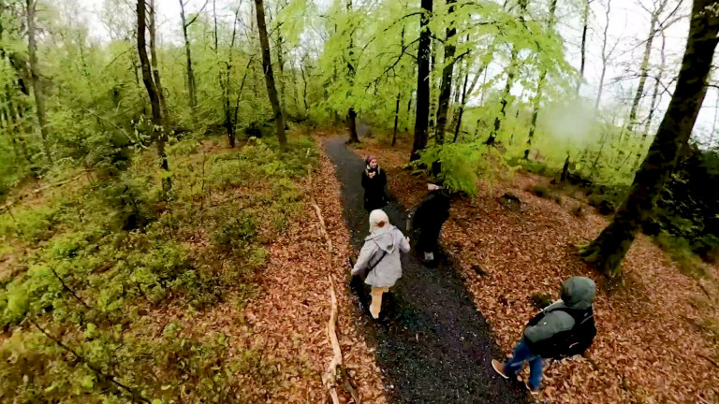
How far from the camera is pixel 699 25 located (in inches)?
249

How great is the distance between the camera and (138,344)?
5.11m

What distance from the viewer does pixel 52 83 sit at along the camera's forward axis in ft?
60.3

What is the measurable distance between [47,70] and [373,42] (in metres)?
22.3

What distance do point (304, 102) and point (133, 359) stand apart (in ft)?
81.6

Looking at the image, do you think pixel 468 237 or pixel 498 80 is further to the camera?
pixel 468 237

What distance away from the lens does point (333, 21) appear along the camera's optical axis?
38.8 ft

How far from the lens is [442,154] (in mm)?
8961

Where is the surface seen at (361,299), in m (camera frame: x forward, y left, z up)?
(6.25, -0.05, -1.91)

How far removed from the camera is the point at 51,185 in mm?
7141

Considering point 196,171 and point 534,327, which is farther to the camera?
point 196,171

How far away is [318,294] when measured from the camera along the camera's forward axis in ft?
21.9

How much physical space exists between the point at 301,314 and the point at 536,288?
5278 mm

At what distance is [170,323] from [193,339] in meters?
0.65

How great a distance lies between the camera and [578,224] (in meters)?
11.1

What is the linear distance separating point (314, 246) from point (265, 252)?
123 cm

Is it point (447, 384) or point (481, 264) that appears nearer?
point (447, 384)

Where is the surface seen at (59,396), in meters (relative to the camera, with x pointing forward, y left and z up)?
(4.12, 3.85, -2.51)

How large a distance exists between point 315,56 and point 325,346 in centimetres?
2561

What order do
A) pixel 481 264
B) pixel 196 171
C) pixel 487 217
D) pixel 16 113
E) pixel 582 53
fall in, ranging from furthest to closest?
pixel 16 113, pixel 582 53, pixel 196 171, pixel 487 217, pixel 481 264

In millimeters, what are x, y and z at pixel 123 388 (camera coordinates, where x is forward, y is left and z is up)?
(4352, 3207, -2534)

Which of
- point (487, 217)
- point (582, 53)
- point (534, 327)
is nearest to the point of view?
point (534, 327)

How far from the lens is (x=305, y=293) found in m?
6.70
